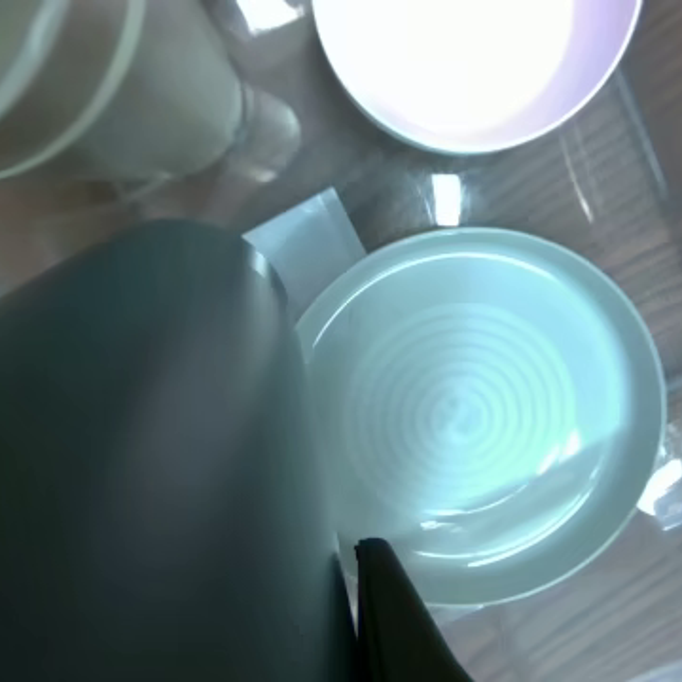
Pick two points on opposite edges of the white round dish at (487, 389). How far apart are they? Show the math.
True span ~ 18.2 cm
Edges: (455, 229), (527, 594)
Span in the image = sqrt((527 - 455)**2 + (594 - 229)**2) = 372 px
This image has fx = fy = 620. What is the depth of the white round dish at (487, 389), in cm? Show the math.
Distance from the camera = focal length * true span / span in the image = 620 * 18.2 / 372 = 30.3 cm
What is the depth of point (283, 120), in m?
0.298
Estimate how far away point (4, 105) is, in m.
0.107
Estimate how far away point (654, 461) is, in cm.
29.1
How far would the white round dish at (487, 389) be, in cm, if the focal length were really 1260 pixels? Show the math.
Distance from the camera = focal length * true span / span in the image = 1260 * 18.2 / 372 = 61.6 cm
